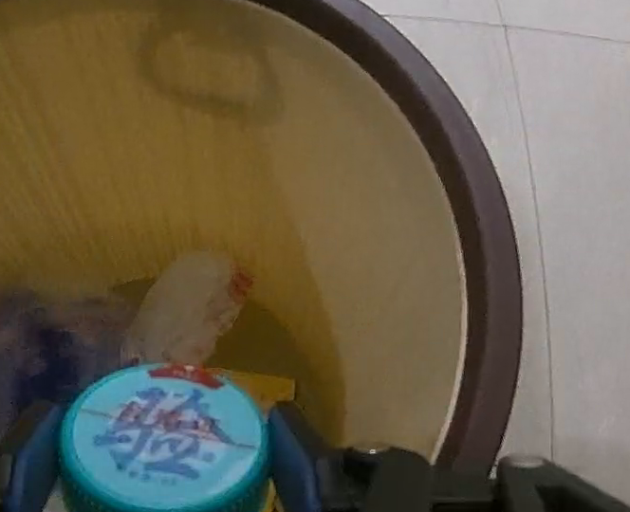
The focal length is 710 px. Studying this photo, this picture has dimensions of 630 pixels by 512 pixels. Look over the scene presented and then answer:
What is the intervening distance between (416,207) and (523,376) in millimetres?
533

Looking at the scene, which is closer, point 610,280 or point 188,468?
point 188,468

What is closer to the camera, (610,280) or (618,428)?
(618,428)

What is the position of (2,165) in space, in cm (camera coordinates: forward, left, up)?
(29.5, 14.0, 4.1)

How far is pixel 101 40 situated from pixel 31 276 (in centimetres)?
16.5

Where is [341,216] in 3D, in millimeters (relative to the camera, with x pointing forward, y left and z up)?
(301, -11, 17)

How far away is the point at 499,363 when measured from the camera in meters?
0.182

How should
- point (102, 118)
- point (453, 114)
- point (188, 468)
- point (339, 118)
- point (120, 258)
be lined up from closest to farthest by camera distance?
point (188, 468)
point (453, 114)
point (339, 118)
point (102, 118)
point (120, 258)

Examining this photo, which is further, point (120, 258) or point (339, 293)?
point (120, 258)

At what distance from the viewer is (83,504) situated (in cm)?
12.3

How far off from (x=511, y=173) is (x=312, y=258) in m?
0.522

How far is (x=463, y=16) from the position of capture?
2.952 feet

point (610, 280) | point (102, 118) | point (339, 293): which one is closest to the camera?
point (102, 118)

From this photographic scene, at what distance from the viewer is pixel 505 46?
885mm

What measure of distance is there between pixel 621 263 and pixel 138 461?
0.757 m

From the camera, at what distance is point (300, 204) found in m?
0.327

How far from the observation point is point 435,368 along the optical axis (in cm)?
22.0

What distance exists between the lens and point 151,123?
30.5cm

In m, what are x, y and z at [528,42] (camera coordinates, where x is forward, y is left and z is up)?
(0.891, -0.295, 0.280)

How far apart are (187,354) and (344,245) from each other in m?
0.134

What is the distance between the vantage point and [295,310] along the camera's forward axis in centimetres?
39.9

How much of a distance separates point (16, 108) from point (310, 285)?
6.95 inches

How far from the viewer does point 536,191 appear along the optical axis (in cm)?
80.2
